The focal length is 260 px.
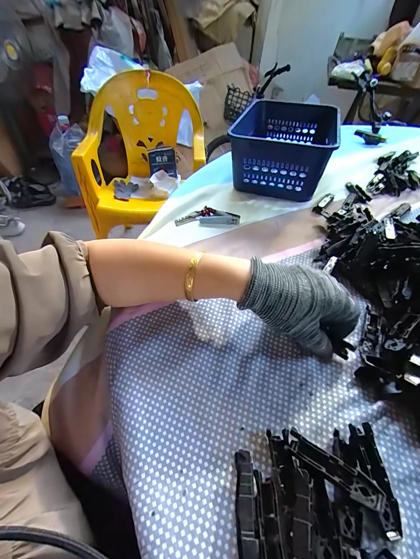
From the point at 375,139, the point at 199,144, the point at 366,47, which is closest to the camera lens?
the point at 375,139

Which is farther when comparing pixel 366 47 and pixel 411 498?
pixel 366 47

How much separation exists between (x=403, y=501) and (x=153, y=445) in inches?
7.70

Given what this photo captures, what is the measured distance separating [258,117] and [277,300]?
527 mm

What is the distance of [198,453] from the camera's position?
0.21 meters

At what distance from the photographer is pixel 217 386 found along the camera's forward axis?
0.804 feet

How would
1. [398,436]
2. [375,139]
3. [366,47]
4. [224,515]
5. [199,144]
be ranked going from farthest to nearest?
1. [366,47]
2. [199,144]
3. [375,139]
4. [398,436]
5. [224,515]

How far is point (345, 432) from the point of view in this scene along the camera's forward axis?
220mm

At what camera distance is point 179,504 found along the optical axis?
188mm

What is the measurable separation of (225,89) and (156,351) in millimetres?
2445

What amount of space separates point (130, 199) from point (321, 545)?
1.37 metres

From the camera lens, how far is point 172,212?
42.7 centimetres

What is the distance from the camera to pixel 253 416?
0.747 feet

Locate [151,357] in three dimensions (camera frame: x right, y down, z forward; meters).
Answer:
(-0.059, 0.079, 0.260)

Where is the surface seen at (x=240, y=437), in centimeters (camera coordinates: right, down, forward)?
(2.6, 13.4, 21.7)

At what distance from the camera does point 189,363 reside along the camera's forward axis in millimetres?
255

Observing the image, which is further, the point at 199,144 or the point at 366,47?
the point at 366,47

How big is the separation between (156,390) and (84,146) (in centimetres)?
126.7

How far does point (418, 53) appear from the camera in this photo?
141.2 cm

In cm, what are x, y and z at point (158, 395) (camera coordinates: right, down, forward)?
(-4.7, 10.6, 23.6)

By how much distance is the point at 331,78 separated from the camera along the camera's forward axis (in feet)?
5.20

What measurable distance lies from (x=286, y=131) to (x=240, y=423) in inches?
24.25
